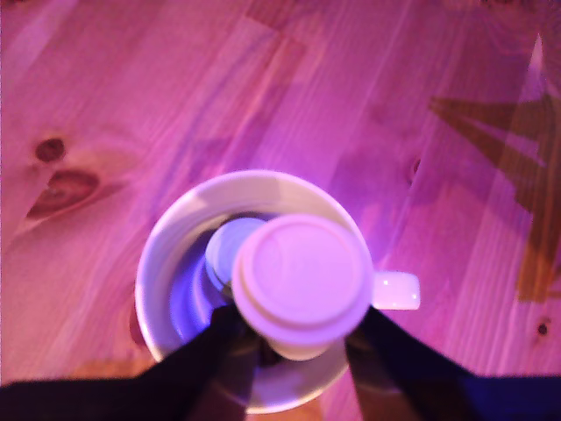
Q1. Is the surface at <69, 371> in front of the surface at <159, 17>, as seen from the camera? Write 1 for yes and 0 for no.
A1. 1

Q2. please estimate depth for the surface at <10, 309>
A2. 7.8 inches

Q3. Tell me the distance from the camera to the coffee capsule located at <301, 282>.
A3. 3.4 inches

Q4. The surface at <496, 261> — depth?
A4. 9.1 inches

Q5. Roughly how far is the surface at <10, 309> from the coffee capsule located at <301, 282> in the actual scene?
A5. 7.1 inches

